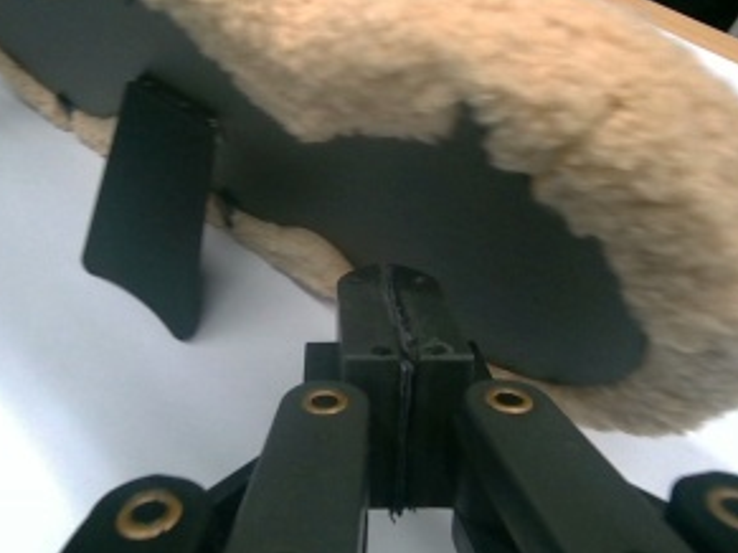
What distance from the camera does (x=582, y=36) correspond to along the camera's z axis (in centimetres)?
9.2

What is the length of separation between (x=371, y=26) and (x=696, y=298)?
76mm

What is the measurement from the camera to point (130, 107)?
162 millimetres

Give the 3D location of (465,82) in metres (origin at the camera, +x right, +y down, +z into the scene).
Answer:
(0.016, -0.033, 0.095)

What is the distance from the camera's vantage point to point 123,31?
153 mm

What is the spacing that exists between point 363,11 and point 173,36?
2.49 inches

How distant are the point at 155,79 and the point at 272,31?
66mm

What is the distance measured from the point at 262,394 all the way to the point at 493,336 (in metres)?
0.074

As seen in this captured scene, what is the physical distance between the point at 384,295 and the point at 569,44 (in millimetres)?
51

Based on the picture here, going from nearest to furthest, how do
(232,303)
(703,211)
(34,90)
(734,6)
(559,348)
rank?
(703,211)
(559,348)
(232,303)
(34,90)
(734,6)

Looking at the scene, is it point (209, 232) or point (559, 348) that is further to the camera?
point (209, 232)

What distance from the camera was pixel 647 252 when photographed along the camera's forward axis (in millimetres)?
100

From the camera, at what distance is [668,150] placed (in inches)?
3.56

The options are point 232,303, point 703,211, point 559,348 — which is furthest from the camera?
point 232,303

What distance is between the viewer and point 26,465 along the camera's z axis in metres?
0.145

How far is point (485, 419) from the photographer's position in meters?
0.069

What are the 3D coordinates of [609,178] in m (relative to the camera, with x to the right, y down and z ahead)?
(0.040, -0.016, 0.093)

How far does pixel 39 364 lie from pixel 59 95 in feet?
0.376

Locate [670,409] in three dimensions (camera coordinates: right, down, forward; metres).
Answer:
(0.068, 0.030, 0.128)

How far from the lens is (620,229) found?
0.327ft

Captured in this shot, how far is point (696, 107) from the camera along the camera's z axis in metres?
0.092

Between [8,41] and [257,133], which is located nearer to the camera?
[257,133]
